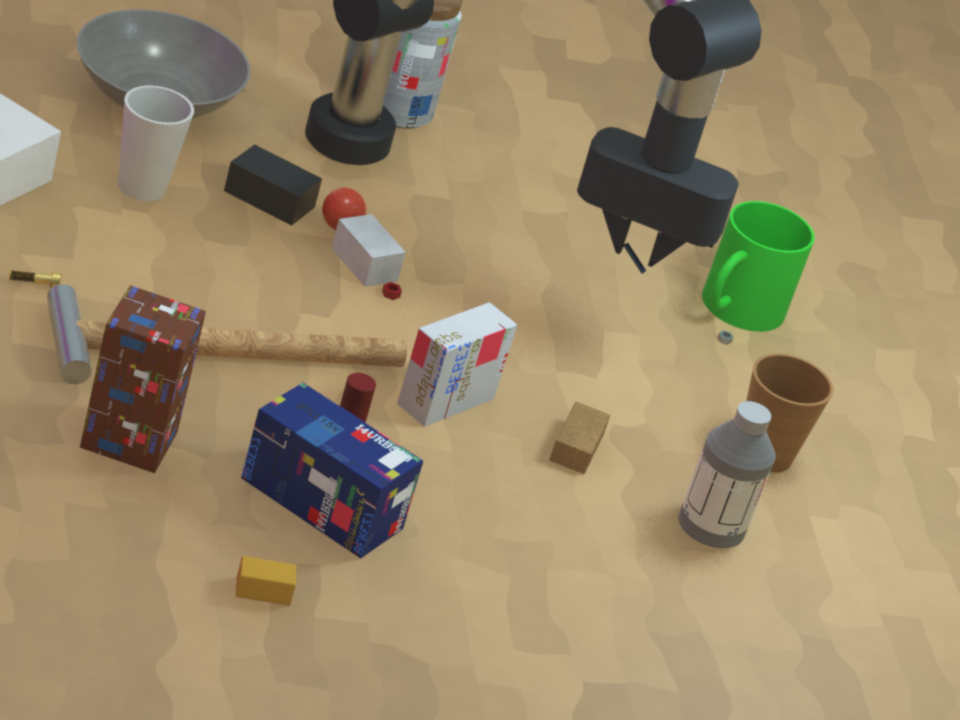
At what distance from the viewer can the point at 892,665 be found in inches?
97.94

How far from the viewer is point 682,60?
2.536 m

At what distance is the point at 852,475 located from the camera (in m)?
2.698

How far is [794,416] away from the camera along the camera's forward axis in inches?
103.15

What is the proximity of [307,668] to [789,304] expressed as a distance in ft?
2.530

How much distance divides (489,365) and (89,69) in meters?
0.541

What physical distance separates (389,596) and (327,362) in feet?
1.012

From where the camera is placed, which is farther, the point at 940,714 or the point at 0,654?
the point at 940,714

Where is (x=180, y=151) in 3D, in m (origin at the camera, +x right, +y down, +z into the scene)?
(-0.294, -0.205, 2.858)

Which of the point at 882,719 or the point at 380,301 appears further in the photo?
the point at 380,301

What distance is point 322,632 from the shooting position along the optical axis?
2.342m

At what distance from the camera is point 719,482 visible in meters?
2.521

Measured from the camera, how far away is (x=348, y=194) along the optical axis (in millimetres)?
2791

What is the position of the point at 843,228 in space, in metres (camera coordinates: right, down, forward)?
(0.381, -0.138, 3.053)

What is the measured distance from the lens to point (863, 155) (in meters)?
3.188

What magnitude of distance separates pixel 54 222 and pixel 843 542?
78.5 centimetres

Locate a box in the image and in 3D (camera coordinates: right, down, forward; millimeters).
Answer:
[331,469], at (-123, 91, 2407)

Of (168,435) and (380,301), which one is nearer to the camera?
(168,435)
